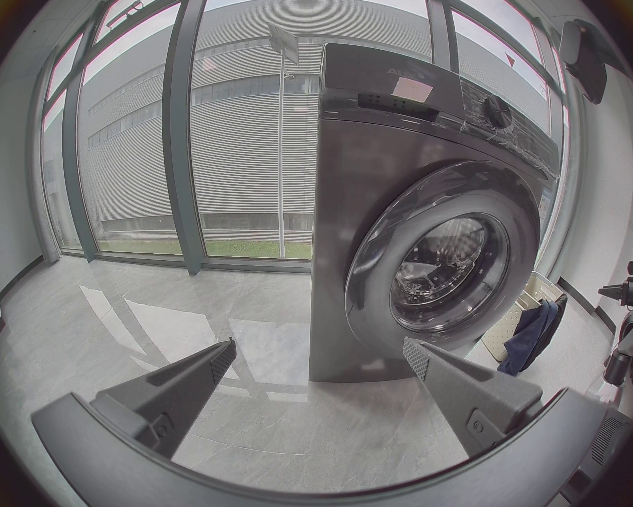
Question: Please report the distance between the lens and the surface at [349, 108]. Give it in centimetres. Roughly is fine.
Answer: 20 centimetres.

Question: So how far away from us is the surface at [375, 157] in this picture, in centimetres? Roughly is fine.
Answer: 23 centimetres.

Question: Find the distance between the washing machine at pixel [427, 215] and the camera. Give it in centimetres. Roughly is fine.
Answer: 24 centimetres.

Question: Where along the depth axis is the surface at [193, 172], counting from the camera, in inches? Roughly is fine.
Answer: 35 inches.

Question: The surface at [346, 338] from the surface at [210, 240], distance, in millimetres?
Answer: 1101 millimetres.

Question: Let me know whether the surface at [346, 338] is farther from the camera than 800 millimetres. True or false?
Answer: False.

